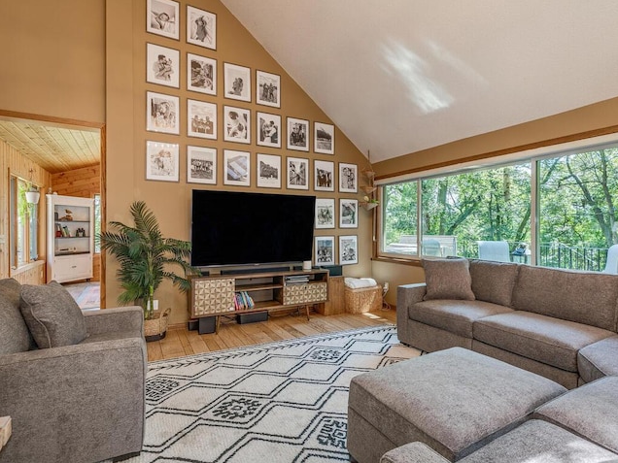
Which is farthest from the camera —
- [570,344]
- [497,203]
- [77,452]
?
[497,203]

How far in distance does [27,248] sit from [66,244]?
1.30 m

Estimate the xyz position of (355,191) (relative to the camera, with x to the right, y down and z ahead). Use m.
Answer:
(0.72, -0.62, 5.14)

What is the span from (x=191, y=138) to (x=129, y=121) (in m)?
0.65

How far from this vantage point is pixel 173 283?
379 centimetres

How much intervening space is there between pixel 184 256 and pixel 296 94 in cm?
267

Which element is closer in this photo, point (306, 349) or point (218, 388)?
point (218, 388)

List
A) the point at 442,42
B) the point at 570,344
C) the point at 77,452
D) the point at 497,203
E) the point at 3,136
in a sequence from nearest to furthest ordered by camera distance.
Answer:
the point at 77,452 < the point at 570,344 < the point at 442,42 < the point at 497,203 < the point at 3,136

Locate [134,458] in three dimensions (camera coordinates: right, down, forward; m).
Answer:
(-0.89, 1.15, 1.69)

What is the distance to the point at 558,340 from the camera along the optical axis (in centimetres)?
219

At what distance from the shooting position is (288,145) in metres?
4.55

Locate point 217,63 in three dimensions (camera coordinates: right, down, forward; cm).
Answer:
(-112, -205, 405)

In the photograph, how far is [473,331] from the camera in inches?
106

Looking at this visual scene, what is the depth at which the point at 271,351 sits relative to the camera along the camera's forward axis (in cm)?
313

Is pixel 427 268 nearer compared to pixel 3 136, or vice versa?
pixel 427 268

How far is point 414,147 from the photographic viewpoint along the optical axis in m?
4.47

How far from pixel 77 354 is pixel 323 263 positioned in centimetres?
355

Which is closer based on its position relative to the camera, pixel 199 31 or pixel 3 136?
pixel 199 31

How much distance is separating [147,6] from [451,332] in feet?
15.0

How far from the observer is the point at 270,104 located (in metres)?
4.43

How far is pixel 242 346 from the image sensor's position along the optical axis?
3301 mm

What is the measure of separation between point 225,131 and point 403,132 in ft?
7.50

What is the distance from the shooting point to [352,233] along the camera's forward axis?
512 centimetres
